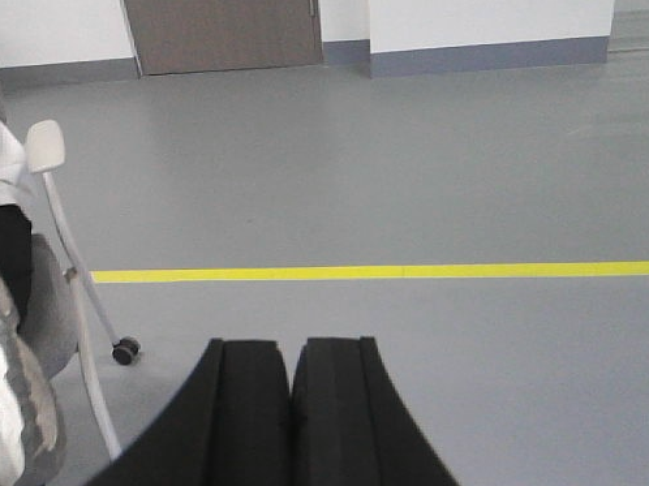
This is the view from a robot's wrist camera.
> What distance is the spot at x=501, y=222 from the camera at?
~182.2 centimetres.
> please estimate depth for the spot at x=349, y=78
~295.4 centimetres.
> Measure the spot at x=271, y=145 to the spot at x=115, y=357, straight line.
~117.2 centimetres.
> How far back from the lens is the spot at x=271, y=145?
~242.1 centimetres.
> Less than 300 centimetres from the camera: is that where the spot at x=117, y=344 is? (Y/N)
Y.
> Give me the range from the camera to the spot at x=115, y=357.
~147.7 centimetres.
